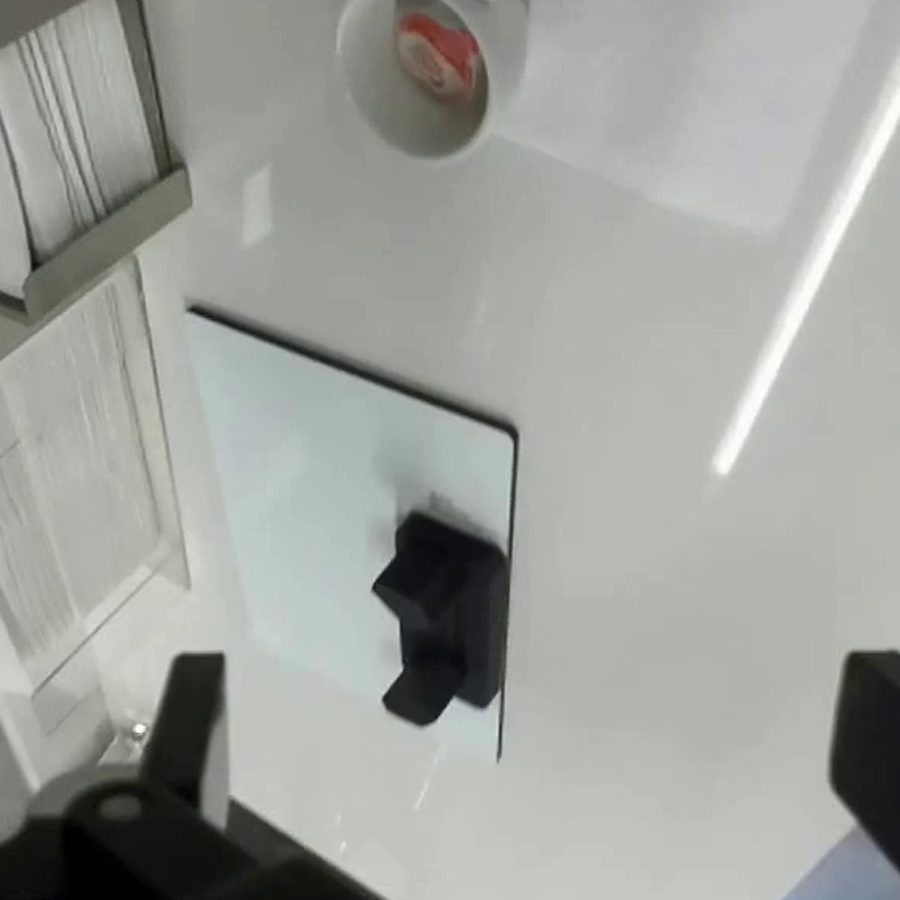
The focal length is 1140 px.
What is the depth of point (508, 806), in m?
0.759
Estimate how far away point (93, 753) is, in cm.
115.3
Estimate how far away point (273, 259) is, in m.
0.542
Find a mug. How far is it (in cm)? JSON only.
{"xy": [471, 82], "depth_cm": 37.4}
